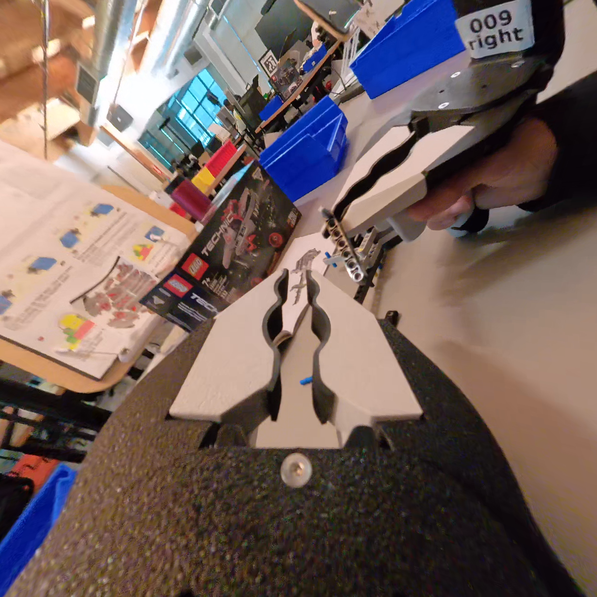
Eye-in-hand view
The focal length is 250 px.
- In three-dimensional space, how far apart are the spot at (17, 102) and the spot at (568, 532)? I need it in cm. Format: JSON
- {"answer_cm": 666.8}
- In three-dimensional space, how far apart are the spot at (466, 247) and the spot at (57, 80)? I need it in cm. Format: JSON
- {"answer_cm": 693.7}
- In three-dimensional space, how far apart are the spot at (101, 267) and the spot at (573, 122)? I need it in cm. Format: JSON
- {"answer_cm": 57.7}
